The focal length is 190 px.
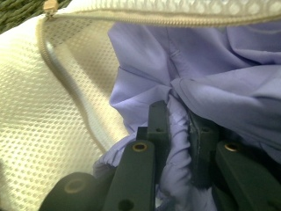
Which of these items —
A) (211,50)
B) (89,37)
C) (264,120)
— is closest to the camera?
(264,120)

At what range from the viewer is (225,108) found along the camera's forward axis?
7.5 centimetres

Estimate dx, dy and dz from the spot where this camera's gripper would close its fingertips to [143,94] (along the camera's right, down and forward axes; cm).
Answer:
(-1.7, -1.3, 0.3)

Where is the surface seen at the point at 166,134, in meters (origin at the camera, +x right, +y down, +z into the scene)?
(0.011, 0.012, 0.076)

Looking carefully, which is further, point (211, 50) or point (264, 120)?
point (211, 50)

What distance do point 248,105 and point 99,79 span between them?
0.12m

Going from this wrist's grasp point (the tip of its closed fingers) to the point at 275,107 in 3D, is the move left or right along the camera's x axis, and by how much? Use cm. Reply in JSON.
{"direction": "right", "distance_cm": 2.6}

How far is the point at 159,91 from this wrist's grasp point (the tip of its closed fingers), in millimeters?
17

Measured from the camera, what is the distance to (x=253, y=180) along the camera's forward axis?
0.174ft

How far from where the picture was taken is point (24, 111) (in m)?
0.15

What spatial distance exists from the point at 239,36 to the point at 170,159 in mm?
70

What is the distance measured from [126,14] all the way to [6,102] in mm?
115

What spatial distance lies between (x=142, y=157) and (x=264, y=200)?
37 millimetres

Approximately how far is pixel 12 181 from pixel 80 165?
0.05 meters

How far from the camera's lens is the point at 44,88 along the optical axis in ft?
0.49

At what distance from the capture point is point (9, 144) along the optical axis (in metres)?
0.14

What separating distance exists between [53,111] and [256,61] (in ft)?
0.44

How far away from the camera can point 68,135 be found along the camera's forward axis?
137 mm

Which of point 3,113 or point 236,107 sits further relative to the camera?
point 3,113

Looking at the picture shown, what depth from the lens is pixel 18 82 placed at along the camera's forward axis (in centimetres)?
14.8

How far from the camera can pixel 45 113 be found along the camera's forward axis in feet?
0.47

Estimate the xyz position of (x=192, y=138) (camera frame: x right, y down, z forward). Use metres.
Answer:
(0.023, 0.014, 0.082)

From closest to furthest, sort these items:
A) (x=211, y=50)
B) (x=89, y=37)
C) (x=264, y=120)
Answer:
(x=264, y=120)
(x=211, y=50)
(x=89, y=37)

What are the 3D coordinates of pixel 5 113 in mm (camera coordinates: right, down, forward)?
(-96, 5, 145)

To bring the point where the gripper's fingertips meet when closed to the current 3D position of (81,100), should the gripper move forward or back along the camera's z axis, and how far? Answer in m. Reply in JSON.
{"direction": "forward", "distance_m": 0.035}

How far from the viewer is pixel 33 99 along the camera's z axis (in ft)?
0.48

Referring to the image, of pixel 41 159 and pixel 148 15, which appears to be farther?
pixel 41 159
